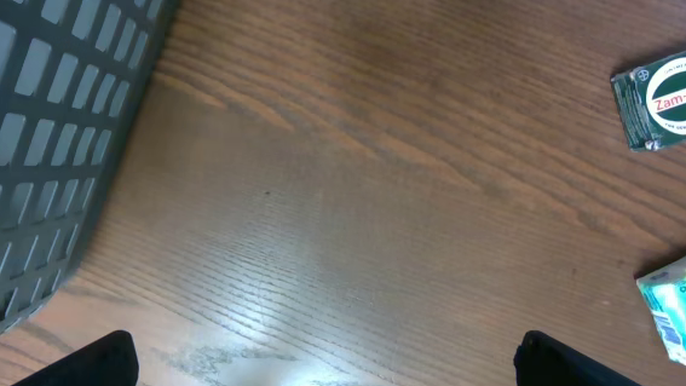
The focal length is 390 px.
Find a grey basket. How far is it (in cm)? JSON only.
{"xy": [44, 62], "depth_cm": 18.2}
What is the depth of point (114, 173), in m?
0.327
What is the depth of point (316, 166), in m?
0.323
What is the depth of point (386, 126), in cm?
31.8
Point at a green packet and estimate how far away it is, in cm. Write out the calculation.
Pixel: (659, 90)
Edges: (657, 62), (680, 141)
Span in the image = sqrt((680 - 657)**2 + (141 - 62)**2) = 82 px
Physical span ~ 6.0 cm
Distance from the camera = focal length * physical span / span in the image = 390 * 6.0 / 82 = 28.5 cm
